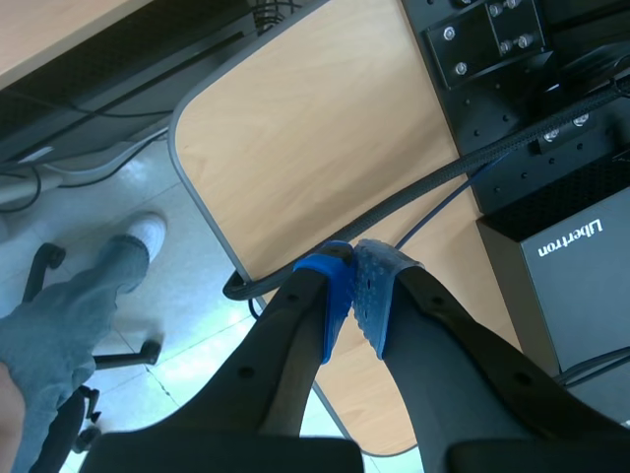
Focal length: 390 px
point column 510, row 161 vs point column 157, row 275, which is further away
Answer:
point column 157, row 275
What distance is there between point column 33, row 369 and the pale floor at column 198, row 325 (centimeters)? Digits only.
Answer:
55.5
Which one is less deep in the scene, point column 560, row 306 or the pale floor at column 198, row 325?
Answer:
point column 560, row 306
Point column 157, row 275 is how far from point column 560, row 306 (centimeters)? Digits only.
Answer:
102.8
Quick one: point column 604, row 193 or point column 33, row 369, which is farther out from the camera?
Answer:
point column 33, row 369
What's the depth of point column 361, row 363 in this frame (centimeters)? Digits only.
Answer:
43.2
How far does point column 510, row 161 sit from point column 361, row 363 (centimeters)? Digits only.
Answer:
26.0
